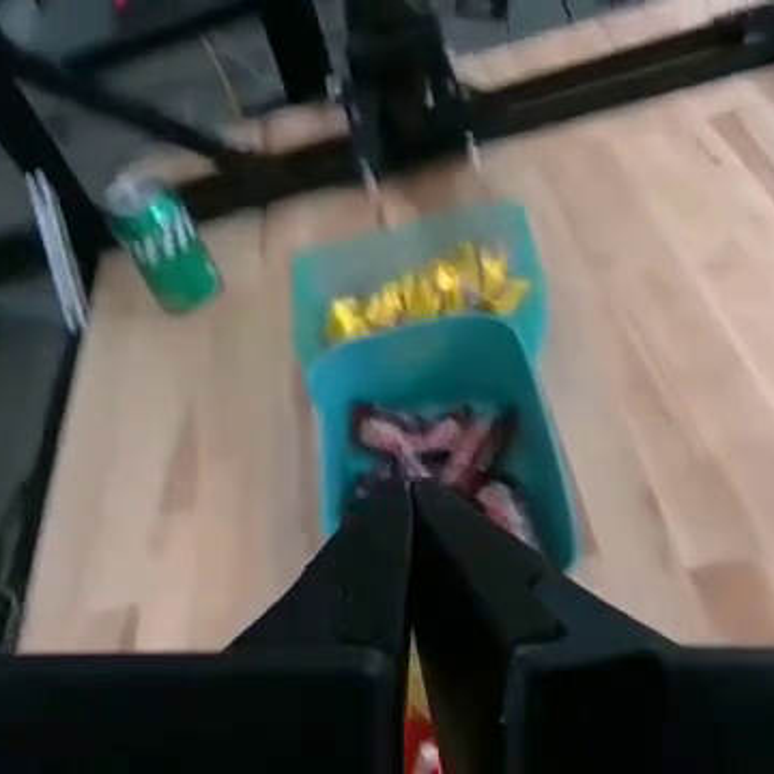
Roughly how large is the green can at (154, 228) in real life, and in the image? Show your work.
Real span ~ 13.3 cm
Opposite edges: (121, 175), (202, 304)
Apparent span = sqrt((202 - 121)**2 + (304 - 175)**2) = 152 px
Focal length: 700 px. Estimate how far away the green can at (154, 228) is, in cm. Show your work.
Distance = focal length * real span / apparent span = 700 * 13.3 / 152 = 61.2 cm
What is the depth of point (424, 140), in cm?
69.7
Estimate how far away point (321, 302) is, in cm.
58.5
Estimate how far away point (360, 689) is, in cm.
3.4
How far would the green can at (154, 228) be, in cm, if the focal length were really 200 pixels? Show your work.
Distance = focal length * real span / apparent span = 200 * 13.3 / 152 = 17.5 cm
